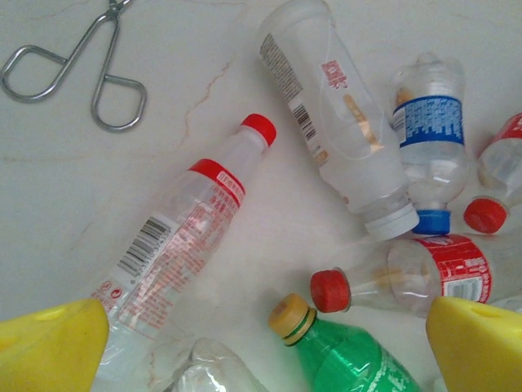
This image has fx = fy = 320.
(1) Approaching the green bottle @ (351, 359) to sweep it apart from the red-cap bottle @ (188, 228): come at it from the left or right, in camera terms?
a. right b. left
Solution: b. left
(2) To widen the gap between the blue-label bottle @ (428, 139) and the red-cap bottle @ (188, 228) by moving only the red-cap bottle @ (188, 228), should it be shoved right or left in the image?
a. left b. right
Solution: a. left
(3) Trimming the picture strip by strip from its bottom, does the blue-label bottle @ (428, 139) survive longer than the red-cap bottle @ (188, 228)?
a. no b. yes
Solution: b. yes
